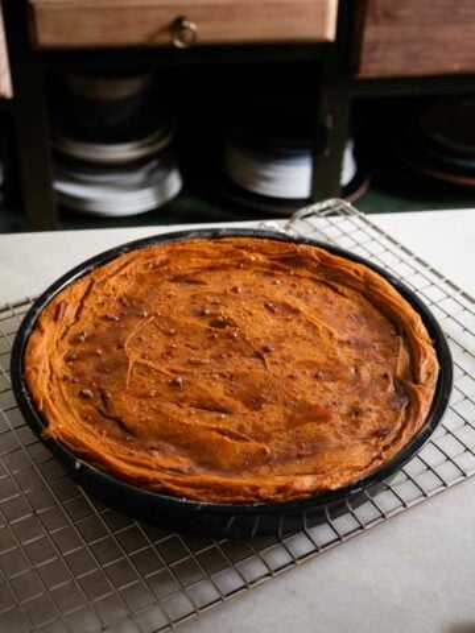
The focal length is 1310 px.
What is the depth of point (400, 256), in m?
1.019
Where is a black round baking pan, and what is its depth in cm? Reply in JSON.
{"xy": [228, 513], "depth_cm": 77.6}
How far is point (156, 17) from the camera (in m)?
1.223
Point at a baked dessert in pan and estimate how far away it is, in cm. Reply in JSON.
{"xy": [232, 369], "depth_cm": 86.6}
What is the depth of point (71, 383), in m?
0.856
